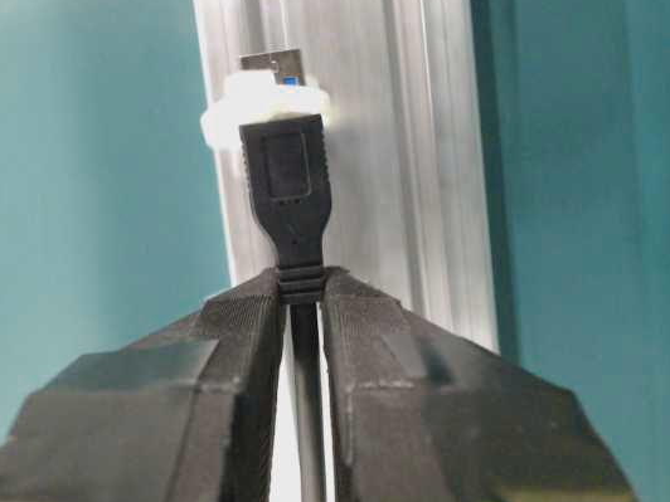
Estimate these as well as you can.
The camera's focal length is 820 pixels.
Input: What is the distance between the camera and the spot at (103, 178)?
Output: approximately 21.2 cm
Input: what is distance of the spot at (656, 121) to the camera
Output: approximately 21.0 cm
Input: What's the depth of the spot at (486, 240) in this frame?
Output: approximately 19.4 cm
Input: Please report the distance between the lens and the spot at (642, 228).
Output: approximately 21.3 cm
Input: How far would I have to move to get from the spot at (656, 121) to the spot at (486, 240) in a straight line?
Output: approximately 5.7 cm
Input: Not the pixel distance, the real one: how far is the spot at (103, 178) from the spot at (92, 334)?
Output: approximately 4.2 cm
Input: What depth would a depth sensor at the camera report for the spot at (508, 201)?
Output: approximately 21.2 cm
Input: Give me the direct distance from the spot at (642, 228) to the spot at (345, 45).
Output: approximately 9.1 cm
